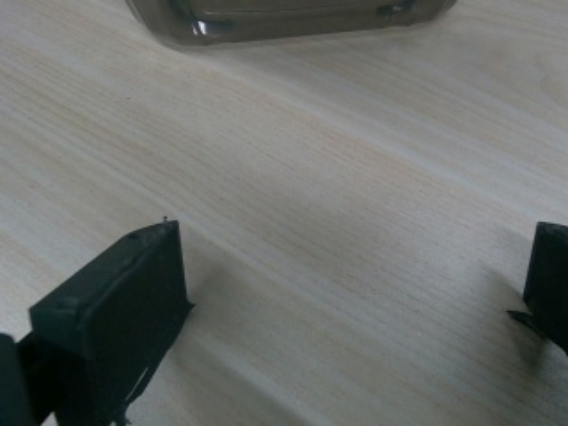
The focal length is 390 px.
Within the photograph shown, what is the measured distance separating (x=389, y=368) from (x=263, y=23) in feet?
0.407

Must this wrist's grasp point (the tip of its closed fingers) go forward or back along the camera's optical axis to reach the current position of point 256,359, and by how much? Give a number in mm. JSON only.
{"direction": "back", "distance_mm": 17}

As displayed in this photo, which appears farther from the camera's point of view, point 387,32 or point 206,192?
point 387,32

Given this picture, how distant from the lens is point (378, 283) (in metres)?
0.100

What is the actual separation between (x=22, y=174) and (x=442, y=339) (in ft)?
0.430

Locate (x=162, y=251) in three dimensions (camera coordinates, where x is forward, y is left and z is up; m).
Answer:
(0.078, 0.024, -0.008)

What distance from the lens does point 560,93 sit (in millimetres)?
125

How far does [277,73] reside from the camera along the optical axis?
0.138m

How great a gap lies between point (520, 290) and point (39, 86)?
0.551ft

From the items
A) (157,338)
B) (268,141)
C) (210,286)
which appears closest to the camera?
(157,338)

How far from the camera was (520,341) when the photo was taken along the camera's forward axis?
0.090 metres

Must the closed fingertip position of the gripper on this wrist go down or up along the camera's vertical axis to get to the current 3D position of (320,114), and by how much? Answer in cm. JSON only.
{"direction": "up", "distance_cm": 4.1}

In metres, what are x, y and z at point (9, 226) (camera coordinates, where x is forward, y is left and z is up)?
(0.117, 0.078, -0.004)

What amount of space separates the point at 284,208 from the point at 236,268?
2.2 centimetres

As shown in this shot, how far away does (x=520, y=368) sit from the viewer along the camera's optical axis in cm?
8.7

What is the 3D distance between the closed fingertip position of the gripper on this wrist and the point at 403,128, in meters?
0.043

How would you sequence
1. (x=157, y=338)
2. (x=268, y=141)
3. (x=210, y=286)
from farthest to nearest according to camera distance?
(x=268, y=141), (x=210, y=286), (x=157, y=338)

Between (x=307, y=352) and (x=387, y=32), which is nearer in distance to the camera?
(x=307, y=352)

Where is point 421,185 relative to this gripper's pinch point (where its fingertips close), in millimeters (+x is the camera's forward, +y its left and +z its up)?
(2, -22, 17)

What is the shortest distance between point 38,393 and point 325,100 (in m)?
0.109

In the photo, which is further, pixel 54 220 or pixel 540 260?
pixel 54 220

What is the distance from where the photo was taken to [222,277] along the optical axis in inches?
4.11

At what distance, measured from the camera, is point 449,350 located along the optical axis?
0.297 ft

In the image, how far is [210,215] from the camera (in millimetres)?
113

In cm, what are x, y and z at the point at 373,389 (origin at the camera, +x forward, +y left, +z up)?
(8.8, -2.1, -4.1)

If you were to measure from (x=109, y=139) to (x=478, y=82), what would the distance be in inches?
4.97

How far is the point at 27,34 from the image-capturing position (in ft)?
0.513
